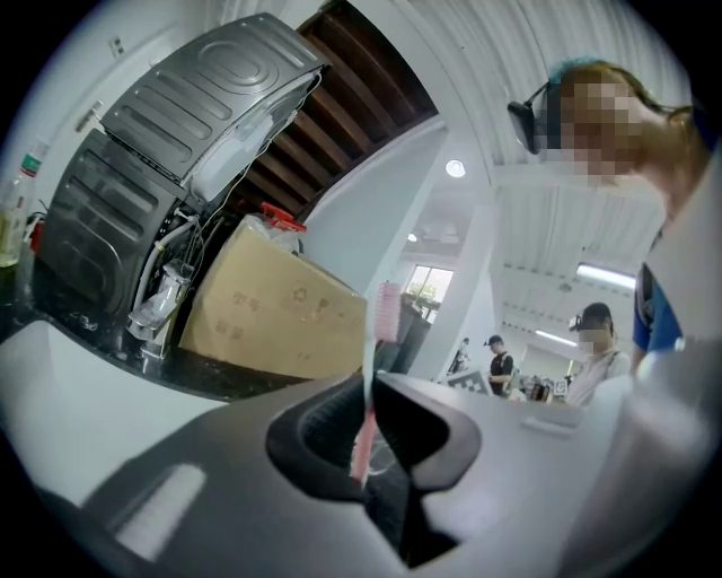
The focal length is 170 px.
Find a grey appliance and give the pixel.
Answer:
(169,136)

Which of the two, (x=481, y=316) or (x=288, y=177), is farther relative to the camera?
(x=481, y=316)

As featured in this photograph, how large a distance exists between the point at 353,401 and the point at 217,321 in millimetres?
354

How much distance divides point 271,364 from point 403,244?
0.821m

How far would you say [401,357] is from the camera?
1383 millimetres

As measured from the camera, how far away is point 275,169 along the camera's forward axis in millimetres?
1464

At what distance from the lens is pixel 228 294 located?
0.285 m

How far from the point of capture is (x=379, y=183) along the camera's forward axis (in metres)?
1.293

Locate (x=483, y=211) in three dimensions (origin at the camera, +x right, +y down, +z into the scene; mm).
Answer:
(1273, -830, 1505)

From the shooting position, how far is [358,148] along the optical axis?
52.94 inches

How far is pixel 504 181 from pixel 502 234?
1052mm

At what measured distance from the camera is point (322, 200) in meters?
2.241

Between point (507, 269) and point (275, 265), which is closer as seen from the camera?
point (275, 265)

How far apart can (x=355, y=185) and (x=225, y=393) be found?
6.281 ft

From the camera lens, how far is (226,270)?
0.272 metres

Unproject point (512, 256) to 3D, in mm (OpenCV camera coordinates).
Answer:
(2429, -532, 2234)

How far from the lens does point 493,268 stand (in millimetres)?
2669

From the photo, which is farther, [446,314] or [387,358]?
[446,314]
